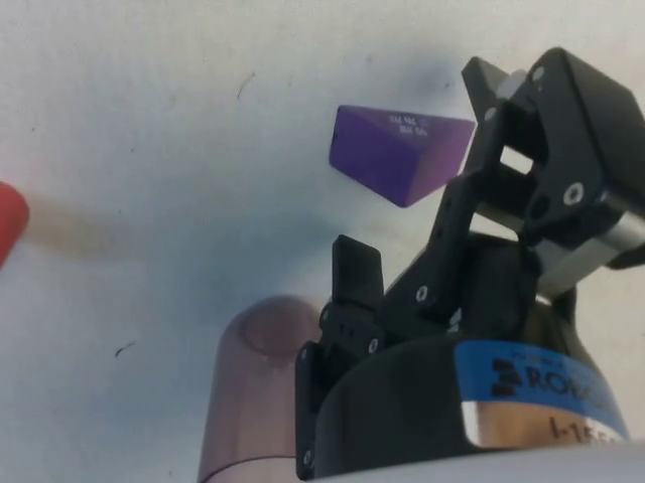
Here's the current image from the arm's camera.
Is the triangular block at pixel [398, 153] at less than 14 cm from the camera?
=> no
Depth-wise, which is further back, the surface at [168, 173] or the surface at [24, 17]?
=> surface at [168, 173]
Along the viewing direction, how far away is the surface at [259, 158] (cm)? Roughly is fine.
=> 26
How far from the camera would you say the surface at [347, 233] is (cm)? Roughly is fine.
=> 29
How far into the scene is the surface at [94, 378], counting from the camera (cm)? Roughly is fine.
=> 35
What distance separates the surface at [457, 98] from the camera (cm)? Roughly is fine.
=> 25
